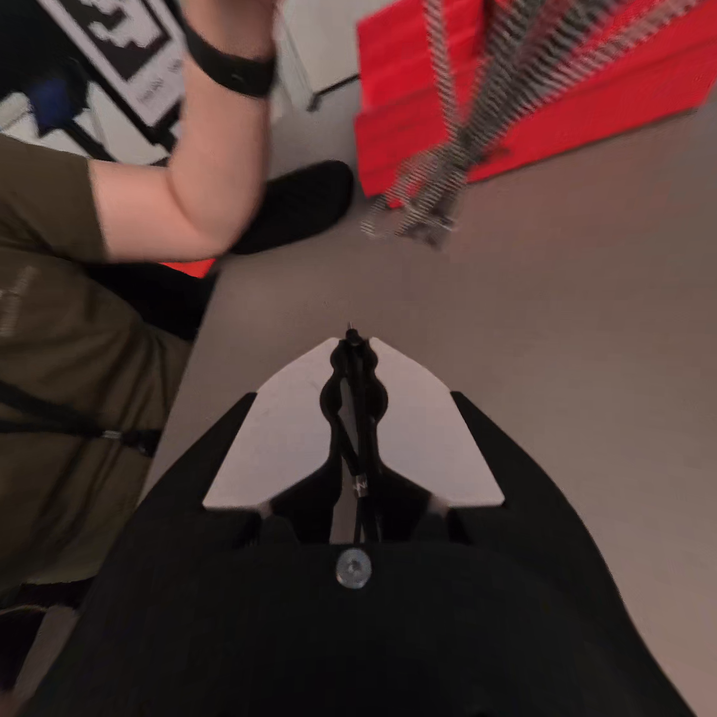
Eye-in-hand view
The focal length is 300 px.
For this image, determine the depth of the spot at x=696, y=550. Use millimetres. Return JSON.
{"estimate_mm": 142}

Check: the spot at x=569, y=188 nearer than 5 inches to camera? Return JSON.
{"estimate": false}

